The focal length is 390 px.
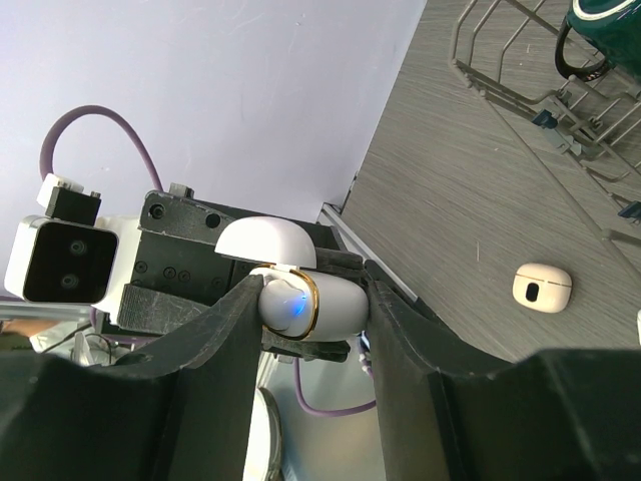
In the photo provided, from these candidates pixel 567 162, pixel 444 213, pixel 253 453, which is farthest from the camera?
pixel 253 453

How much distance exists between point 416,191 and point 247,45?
354 mm

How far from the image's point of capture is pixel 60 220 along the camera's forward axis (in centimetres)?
19.5

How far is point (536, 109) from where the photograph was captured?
1.396ft

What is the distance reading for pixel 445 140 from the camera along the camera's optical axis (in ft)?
1.782

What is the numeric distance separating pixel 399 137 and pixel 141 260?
1.681 feet

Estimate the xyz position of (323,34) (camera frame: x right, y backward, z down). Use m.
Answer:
(0.002, -0.654, -0.345)

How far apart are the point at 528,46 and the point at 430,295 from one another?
0.321m

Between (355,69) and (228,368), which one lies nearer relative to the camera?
(228,368)

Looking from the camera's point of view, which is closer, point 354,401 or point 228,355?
point 228,355

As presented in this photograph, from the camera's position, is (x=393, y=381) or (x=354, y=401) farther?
(x=354, y=401)

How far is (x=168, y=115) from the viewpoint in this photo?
62.8 cm

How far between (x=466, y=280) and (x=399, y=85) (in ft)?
1.172

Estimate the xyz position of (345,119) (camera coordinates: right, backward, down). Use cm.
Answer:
(4.3, -73.7, -22.6)

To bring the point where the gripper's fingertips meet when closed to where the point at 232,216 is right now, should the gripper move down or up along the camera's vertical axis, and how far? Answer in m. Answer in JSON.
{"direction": "up", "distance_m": 0.029}

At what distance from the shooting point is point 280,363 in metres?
0.878

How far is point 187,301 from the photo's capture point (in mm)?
190

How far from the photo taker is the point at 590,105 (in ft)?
1.168

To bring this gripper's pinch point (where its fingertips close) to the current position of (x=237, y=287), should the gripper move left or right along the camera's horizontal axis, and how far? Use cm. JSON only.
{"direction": "left", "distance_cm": 2.5}

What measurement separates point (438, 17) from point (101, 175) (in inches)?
23.12

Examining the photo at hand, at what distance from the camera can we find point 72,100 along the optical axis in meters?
0.571

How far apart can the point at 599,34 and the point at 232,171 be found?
565 millimetres

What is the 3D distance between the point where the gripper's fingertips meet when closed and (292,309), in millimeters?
24

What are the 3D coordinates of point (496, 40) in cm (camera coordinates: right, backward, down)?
(22.0, -49.1, -25.2)

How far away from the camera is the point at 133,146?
63.1 centimetres

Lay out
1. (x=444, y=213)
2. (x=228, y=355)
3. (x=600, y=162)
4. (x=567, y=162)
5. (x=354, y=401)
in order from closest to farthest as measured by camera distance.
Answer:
(x=228, y=355) → (x=600, y=162) → (x=567, y=162) → (x=444, y=213) → (x=354, y=401)

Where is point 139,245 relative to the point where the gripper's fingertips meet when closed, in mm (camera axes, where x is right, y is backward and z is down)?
(-93, -57, -15)
